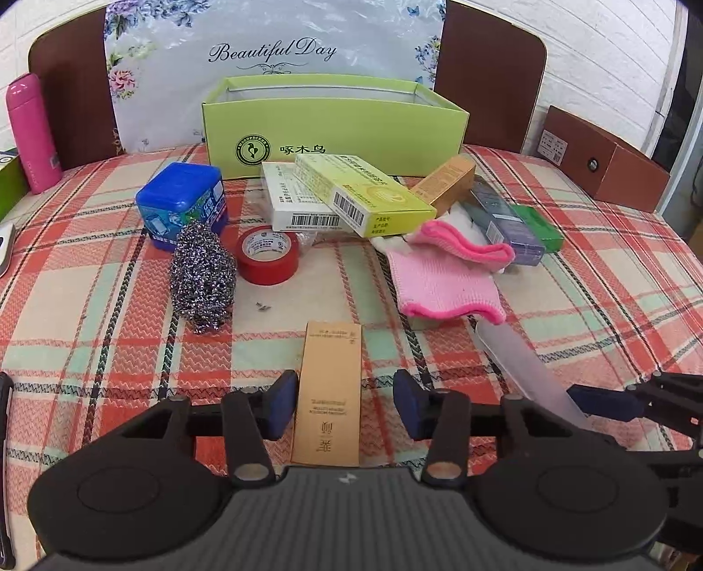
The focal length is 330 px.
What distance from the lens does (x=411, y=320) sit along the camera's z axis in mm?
215

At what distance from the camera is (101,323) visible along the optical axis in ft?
0.607

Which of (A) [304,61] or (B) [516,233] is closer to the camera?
(B) [516,233]

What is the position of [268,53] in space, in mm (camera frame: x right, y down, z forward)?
(-106, -328, 339)

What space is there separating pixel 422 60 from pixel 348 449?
19.48 inches

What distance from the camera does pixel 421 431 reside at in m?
0.098

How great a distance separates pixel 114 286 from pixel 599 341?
405 millimetres

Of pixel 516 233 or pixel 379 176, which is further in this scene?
pixel 379 176

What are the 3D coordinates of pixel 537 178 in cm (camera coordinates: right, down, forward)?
(29.8, -18.6, 42.3)

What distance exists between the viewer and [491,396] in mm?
179

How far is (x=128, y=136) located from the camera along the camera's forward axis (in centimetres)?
36.9

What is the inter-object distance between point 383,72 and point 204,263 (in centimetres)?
38.9

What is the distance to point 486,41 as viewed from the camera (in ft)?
1.173

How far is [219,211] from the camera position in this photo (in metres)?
0.245

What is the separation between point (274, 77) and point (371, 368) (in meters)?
0.400

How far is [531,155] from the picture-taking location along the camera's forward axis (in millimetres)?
535

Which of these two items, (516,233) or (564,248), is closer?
(516,233)
